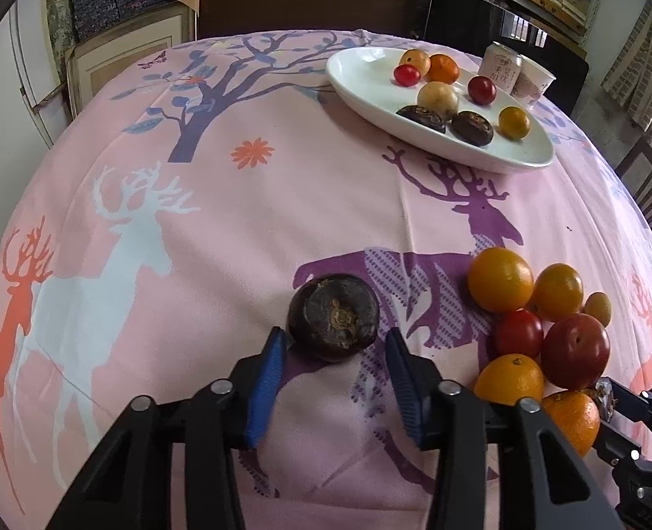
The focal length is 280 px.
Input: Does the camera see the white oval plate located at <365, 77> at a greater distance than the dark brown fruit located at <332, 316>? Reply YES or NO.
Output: YES
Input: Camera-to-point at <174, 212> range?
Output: around 6.2 inches
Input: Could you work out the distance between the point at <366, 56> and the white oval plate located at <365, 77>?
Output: around 1.7 inches
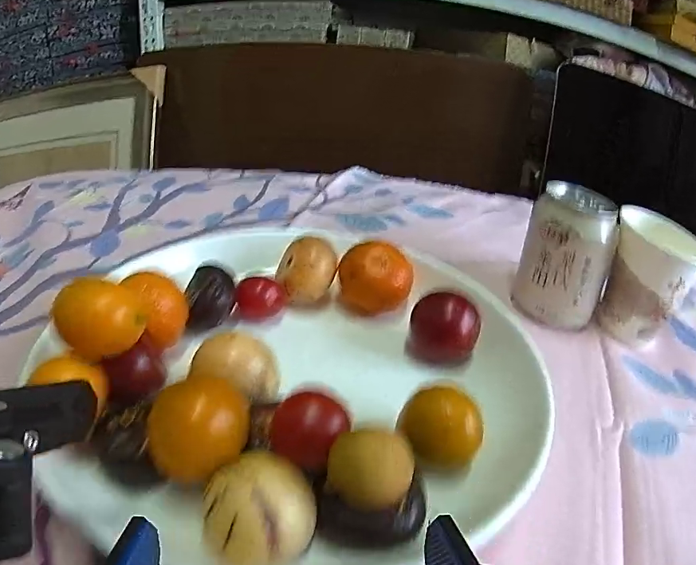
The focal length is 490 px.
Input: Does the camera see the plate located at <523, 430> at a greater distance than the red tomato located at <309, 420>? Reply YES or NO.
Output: YES
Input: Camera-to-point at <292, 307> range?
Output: around 12.0 inches
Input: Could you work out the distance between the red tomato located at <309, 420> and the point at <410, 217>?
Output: around 12.6 inches
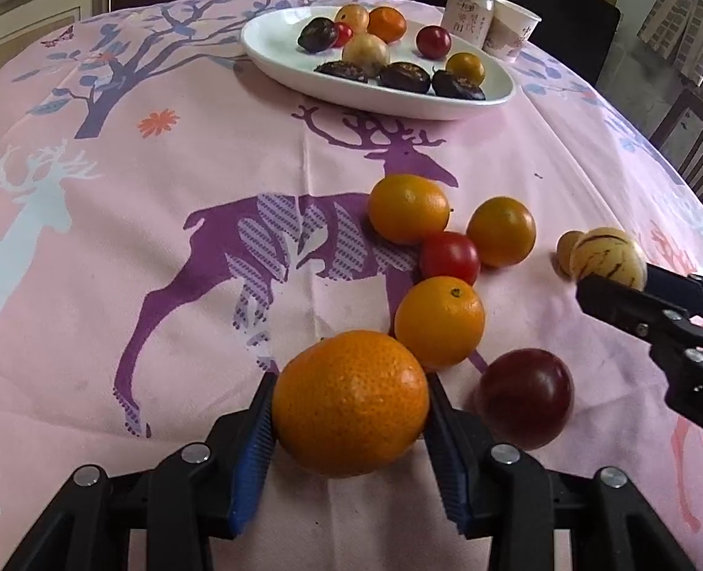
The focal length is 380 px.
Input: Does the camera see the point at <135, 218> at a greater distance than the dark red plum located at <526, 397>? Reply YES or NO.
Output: YES
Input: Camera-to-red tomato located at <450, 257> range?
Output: around 6.5 inches
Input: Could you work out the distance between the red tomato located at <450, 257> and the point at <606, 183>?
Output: around 9.3 inches
